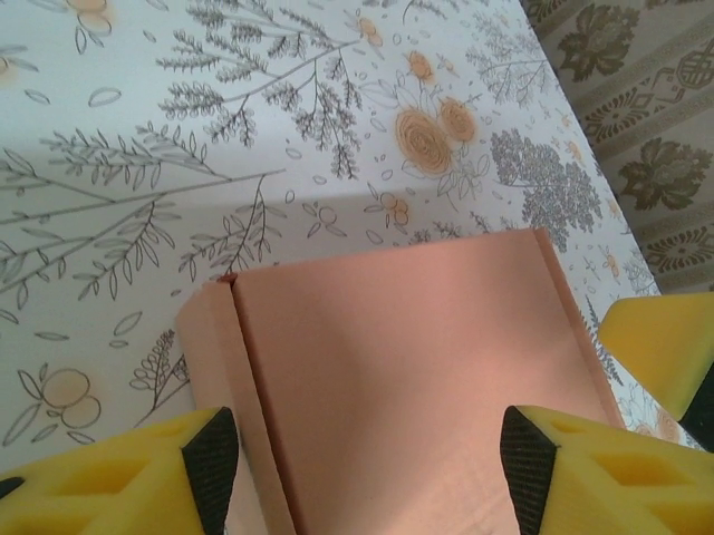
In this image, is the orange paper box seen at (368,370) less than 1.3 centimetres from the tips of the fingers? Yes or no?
no
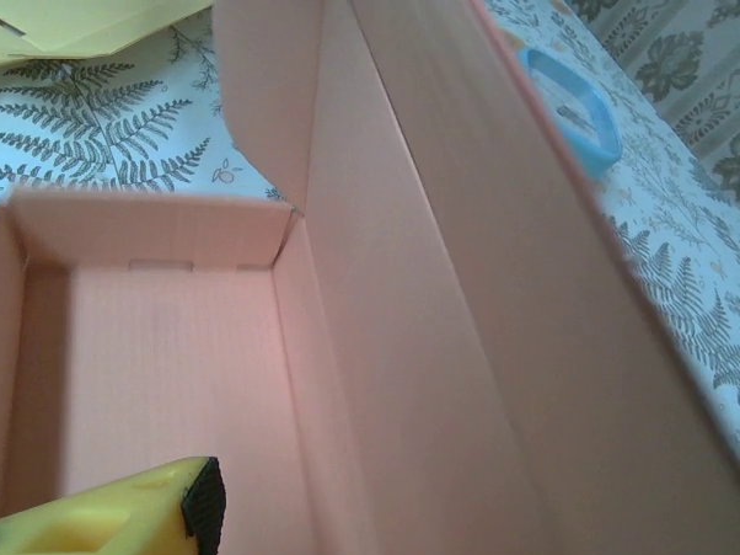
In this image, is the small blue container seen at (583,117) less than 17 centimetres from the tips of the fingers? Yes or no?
no
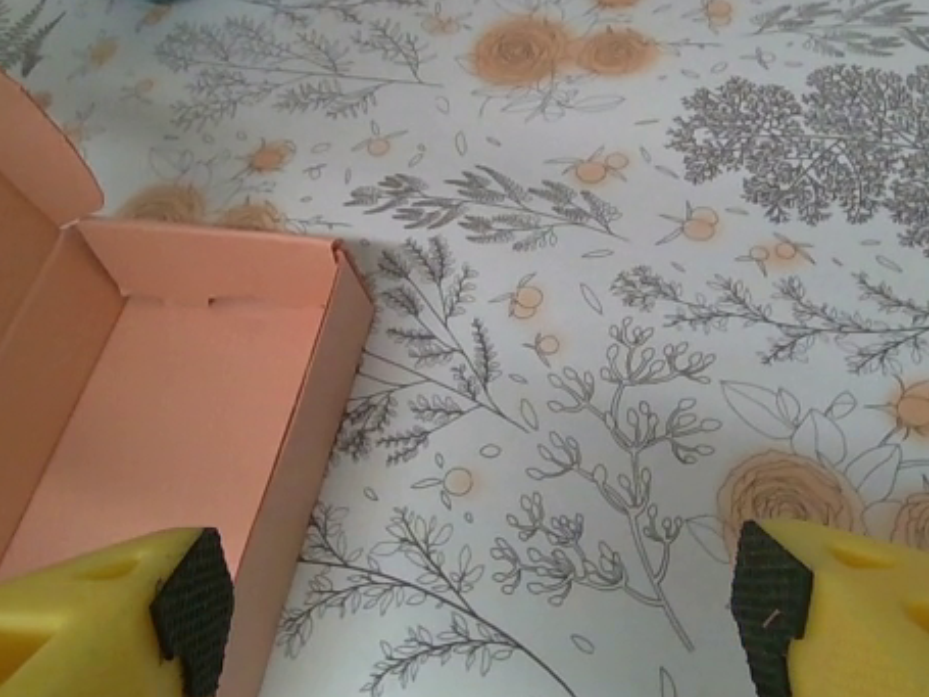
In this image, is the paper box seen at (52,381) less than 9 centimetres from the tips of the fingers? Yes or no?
no
